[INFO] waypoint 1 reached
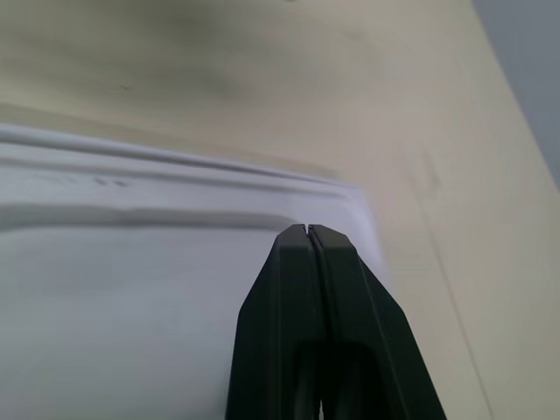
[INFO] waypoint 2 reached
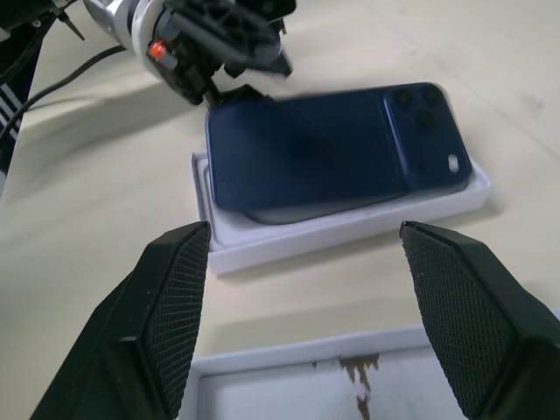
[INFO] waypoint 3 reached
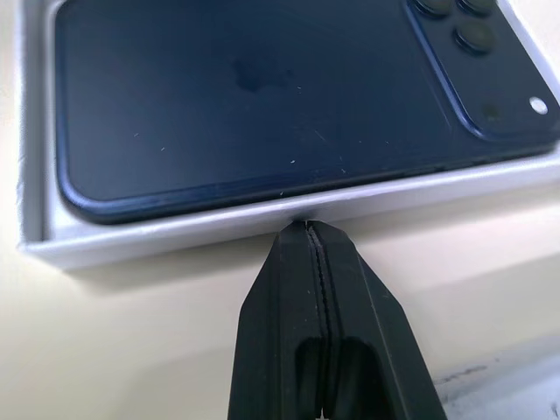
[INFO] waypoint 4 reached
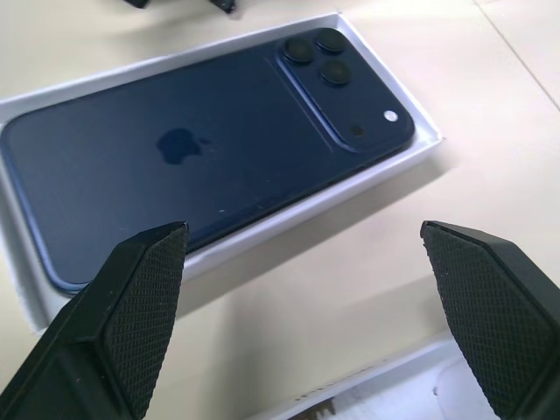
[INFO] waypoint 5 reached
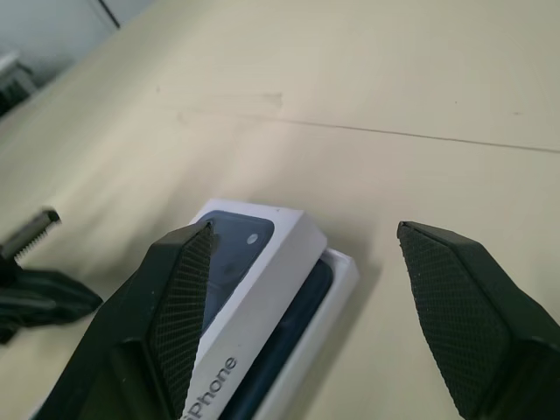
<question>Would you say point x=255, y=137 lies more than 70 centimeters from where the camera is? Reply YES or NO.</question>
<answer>NO</answer>
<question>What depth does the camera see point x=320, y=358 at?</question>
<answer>16.8 centimeters</answer>
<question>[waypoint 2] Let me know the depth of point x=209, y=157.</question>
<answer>21.3 centimeters</answer>
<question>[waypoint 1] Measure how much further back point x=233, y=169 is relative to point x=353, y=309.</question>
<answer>8.0 centimeters</answer>
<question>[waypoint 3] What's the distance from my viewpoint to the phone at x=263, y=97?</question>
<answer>9.7 centimeters</answer>
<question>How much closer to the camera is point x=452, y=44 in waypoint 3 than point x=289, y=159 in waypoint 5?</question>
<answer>16.0 centimeters</answer>
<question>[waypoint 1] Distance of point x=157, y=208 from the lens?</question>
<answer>11.6 centimeters</answer>
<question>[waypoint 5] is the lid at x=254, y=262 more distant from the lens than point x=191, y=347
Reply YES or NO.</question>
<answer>YES</answer>
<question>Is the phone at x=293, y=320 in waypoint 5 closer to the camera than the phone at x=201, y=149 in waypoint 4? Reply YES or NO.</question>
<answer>NO</answer>
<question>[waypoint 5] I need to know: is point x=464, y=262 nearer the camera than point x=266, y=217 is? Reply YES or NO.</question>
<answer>YES</answer>
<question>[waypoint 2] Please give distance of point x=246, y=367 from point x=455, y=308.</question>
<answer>12.0 centimeters</answer>
